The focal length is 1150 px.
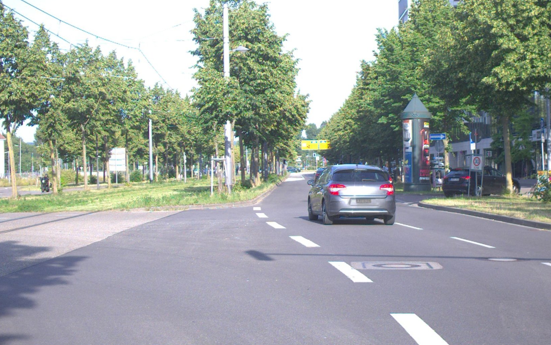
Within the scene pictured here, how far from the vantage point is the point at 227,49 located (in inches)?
2267

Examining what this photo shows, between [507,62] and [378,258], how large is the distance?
65.9 feet

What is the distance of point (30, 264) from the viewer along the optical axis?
1722 centimetres

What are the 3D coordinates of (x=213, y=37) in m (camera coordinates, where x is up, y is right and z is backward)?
(6.68, -3.12, -57.57)

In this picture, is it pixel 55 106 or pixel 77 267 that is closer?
pixel 77 267

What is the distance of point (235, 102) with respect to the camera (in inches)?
1900

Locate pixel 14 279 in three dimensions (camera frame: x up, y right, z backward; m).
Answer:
(-1.38, -3.39, -14.99)

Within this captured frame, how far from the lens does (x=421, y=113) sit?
205ft

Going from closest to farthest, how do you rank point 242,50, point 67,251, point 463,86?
point 67,251 < point 463,86 < point 242,50

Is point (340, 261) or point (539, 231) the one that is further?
point (539, 231)

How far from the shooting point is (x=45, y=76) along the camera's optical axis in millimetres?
57555

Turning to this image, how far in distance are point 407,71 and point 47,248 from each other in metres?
47.5

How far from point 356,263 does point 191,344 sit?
8022mm

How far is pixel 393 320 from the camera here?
36.0 feet

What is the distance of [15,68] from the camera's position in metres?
58.9

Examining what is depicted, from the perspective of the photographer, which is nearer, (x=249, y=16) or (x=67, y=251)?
(x=67, y=251)

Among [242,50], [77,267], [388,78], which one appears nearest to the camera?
[77,267]

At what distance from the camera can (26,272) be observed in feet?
51.5

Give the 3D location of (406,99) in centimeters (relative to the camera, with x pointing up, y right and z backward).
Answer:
(432, 788, -6900)

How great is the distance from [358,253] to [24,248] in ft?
19.3

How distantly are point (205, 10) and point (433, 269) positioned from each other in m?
43.5

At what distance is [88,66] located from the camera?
69.2 m

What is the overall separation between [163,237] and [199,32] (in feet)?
121
